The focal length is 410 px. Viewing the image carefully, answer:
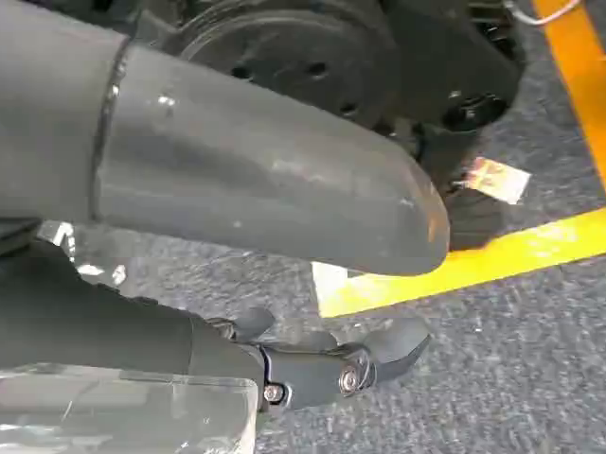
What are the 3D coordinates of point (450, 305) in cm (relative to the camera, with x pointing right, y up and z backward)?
(23.1, -12.2, -63.1)

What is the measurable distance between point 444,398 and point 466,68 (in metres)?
0.505

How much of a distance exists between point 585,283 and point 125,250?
3.016 feet

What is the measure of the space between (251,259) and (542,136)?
557 millimetres

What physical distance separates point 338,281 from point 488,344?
26.4 cm

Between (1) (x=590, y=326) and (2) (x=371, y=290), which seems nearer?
(1) (x=590, y=326)

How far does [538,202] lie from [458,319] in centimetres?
21.5

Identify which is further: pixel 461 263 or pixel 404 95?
pixel 461 263

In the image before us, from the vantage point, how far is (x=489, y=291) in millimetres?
608

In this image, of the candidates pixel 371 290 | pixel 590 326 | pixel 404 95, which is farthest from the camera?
pixel 371 290

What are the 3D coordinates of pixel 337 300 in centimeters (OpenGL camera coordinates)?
(6.2, -13.0, -72.5)

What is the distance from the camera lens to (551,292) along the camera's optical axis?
1.868 ft

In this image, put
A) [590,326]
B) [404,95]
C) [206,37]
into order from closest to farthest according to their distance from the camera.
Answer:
1. [206,37]
2. [404,95]
3. [590,326]

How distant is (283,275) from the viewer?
785 millimetres

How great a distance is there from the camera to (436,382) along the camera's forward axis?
24.09 inches

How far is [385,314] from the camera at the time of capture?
67.7cm

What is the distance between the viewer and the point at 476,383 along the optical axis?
58.6cm

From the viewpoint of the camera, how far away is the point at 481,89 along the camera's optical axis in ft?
0.932

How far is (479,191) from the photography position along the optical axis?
2.088 ft

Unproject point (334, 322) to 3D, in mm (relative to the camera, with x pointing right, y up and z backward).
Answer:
(57, -167, -717)

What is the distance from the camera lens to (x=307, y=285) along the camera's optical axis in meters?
0.760

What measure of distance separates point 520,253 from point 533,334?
11.9cm

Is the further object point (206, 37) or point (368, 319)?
point (368, 319)
